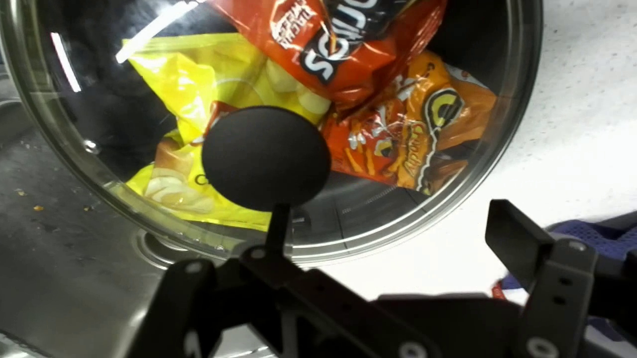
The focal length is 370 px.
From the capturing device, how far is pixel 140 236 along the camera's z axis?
1.714 feet

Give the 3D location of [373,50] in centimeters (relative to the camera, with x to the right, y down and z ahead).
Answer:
(2.7, -6.5, 18.5)

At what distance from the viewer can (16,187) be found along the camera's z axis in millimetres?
462

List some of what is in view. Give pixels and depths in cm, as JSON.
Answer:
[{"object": "yellow bag", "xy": [194, 100], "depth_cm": 21.0}, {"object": "orange bag", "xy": [405, 130], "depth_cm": 21.7}, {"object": "lid", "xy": [530, 65], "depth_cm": 19.6}, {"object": "knob", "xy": [266, 158], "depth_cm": 16.3}]

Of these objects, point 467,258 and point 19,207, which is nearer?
point 467,258

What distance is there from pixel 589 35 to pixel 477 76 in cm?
9.1

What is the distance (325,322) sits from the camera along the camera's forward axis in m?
0.082

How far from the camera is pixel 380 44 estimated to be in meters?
0.184

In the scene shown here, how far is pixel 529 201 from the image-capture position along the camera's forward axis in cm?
32.6

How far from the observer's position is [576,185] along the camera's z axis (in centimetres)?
31.3

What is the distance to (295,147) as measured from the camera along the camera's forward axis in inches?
6.31

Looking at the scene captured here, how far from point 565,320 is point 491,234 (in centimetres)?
8.1

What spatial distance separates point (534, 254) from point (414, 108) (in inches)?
4.26

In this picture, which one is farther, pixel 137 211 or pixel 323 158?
pixel 137 211

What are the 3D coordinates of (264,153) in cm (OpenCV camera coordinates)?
(-2.5, -1.1, 16.2)

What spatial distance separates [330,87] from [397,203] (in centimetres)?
12.2

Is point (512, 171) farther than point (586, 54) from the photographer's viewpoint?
Yes

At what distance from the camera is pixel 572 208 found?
329mm
